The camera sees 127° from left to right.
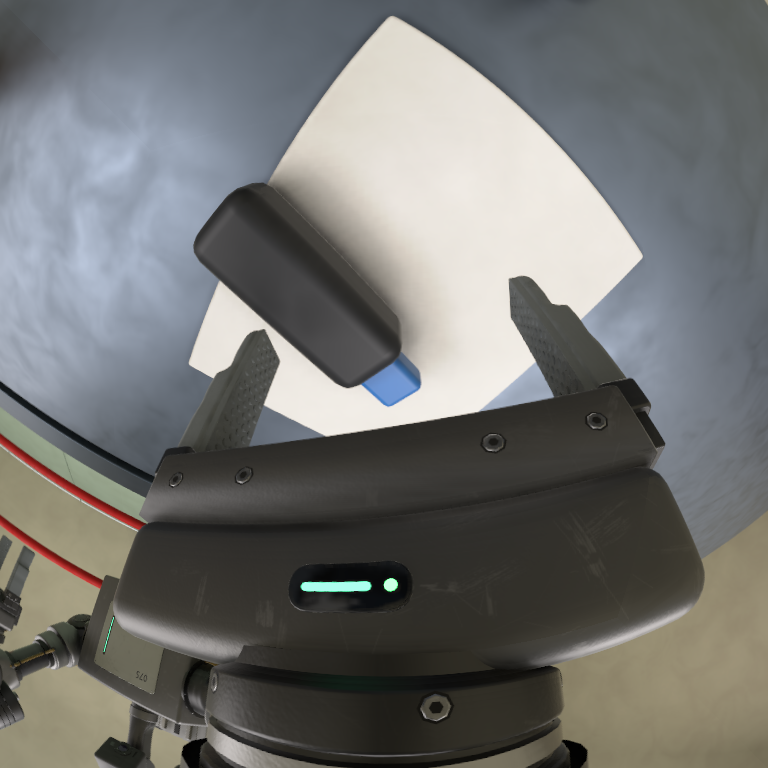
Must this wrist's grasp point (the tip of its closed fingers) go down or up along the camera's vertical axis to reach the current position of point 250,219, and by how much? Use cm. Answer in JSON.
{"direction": "up", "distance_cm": 4.8}

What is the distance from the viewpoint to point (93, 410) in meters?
0.297

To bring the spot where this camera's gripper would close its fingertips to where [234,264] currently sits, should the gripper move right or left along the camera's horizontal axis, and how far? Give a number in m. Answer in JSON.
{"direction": "left", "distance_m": 0.075}

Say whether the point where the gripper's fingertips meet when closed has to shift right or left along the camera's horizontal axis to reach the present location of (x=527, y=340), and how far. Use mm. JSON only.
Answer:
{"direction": "right", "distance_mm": 54}

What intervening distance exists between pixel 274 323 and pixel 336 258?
0.158ft

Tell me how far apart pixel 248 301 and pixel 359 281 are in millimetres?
62

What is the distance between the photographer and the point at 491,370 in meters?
0.247

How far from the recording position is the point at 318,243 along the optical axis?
0.549 feet

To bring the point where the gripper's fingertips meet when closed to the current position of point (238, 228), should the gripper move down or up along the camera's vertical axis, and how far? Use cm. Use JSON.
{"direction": "up", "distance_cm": 4.5}

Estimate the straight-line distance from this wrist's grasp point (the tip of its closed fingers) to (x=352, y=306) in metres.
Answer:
0.030

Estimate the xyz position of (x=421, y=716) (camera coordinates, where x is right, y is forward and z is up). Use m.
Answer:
(0.004, 0.024, -0.035)

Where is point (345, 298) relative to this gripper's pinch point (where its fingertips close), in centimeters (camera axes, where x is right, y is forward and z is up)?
(-2.0, 1.9, 1.5)

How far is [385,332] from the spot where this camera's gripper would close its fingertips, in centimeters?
3.4

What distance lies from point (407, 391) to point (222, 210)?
0.146 m

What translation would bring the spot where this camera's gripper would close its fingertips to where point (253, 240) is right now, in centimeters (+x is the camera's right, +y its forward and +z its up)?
(-6.3, -0.5, 4.0)

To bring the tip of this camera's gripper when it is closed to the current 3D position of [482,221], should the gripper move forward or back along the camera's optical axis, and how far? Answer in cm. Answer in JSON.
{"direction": "forward", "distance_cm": 2.9}

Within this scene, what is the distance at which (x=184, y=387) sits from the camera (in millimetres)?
271

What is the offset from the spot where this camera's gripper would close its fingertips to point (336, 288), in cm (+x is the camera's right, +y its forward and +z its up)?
(-2.5, 1.6, 1.9)

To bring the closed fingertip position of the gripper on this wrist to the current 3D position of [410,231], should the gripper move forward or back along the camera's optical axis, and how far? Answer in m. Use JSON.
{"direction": "forward", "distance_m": 0.035}

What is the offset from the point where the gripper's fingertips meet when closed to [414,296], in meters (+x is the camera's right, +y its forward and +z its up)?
(0.018, 0.062, 0.027)
